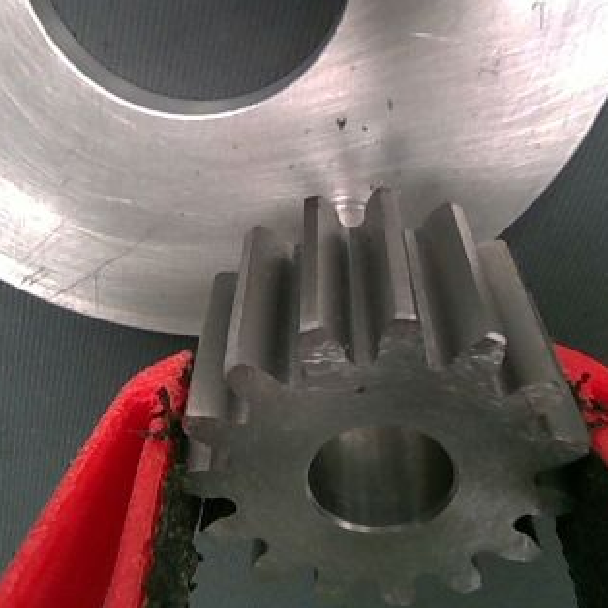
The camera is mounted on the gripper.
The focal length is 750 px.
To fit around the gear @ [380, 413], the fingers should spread 0.04 metres.
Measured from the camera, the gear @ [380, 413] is 0.07 metres away.
